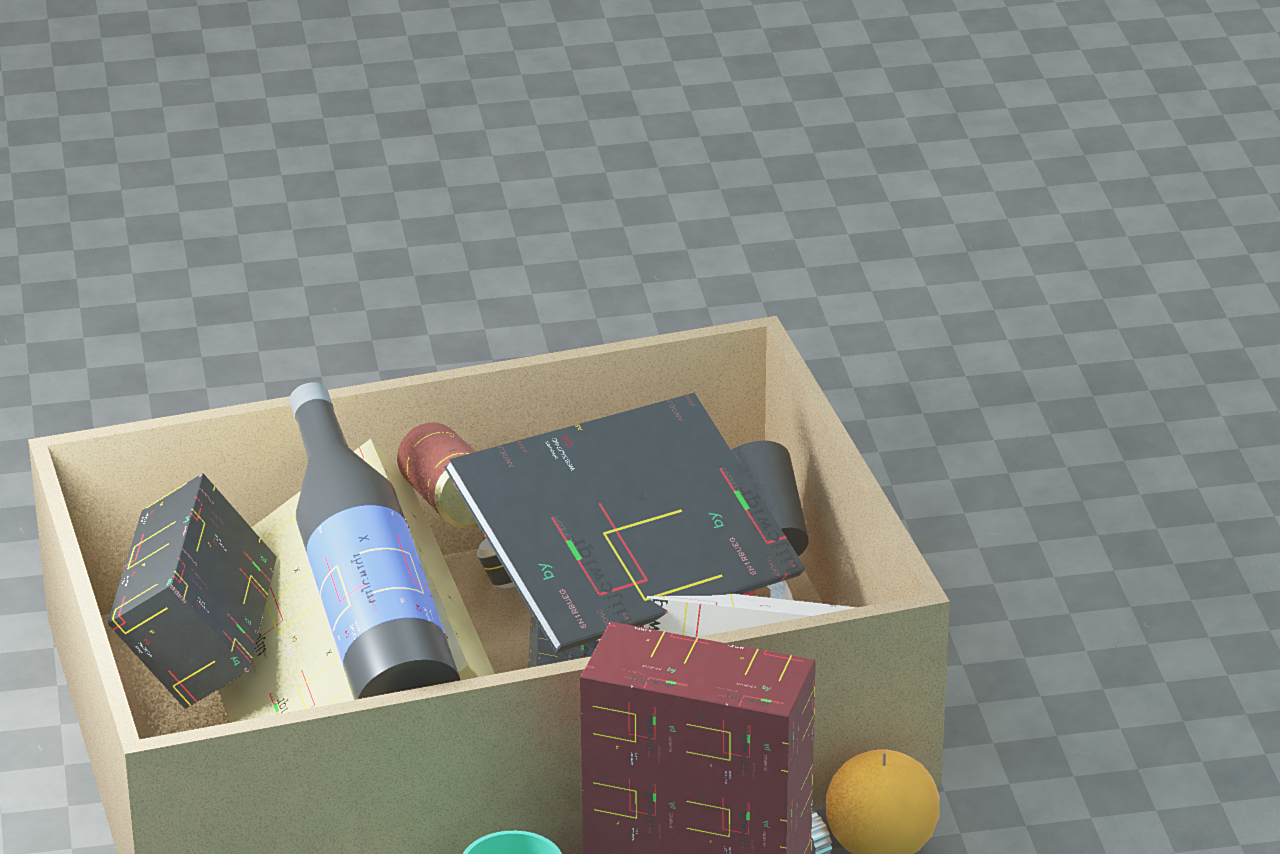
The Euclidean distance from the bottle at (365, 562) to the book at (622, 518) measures 0.2 metres.
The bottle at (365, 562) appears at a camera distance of 2.9 metres.
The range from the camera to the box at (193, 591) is 3.0 metres.
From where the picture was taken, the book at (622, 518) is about 3.0 metres away.
